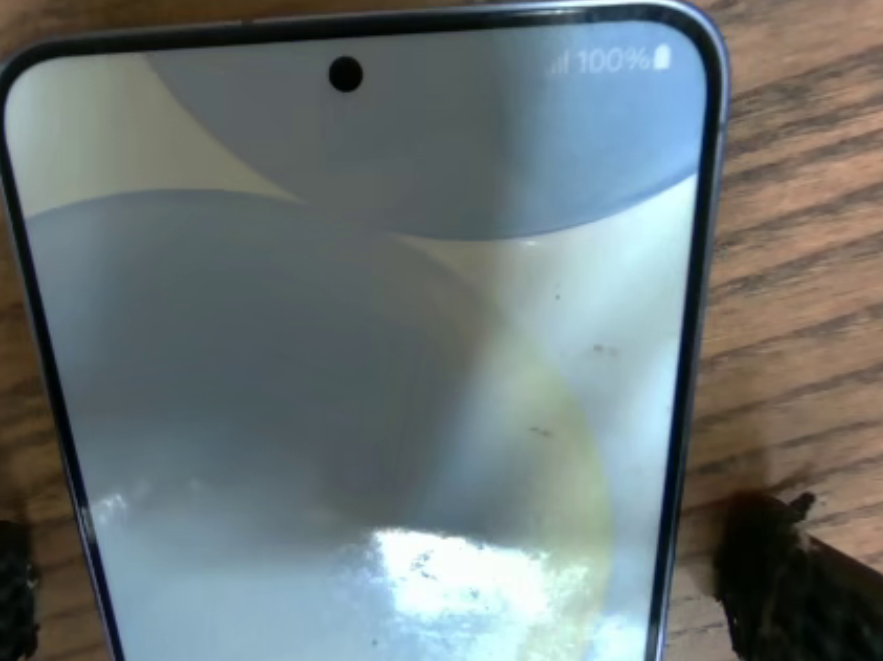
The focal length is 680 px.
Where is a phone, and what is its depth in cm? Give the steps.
Position in the image: (361, 212)
Opposite edges: (41, 355), (697, 343)
Size in pixels = sqrt((697 - 41)^2 + (355 - 343)^2) = 656 px
True size: about 7.5 cm
Distance = focal length * true size / size in pixels = 680 * 7.5 / 656 = 7.8 cm
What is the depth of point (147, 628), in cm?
9.2
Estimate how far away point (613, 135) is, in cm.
6.9
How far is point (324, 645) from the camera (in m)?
0.09
